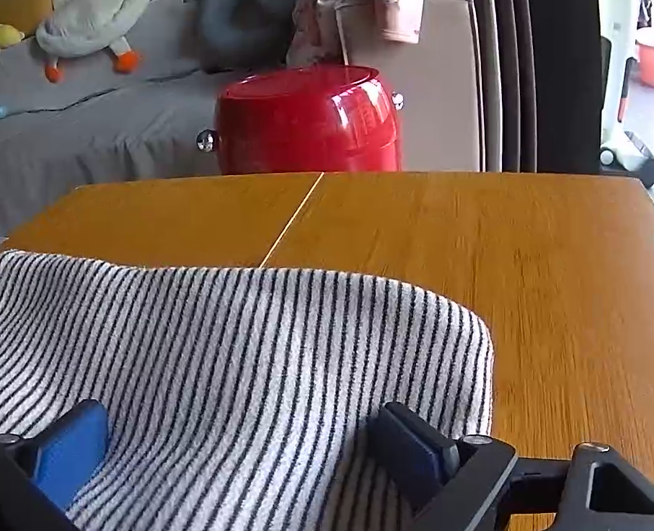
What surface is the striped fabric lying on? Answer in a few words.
A brown wooden tabletop
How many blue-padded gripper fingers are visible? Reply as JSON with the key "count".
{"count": 2}
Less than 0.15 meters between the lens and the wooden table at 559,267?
no
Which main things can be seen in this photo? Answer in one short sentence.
There is a striped cloth, a table, a shiny red round object, a grey-covered seat with a soft toy, and two gripper fingers.
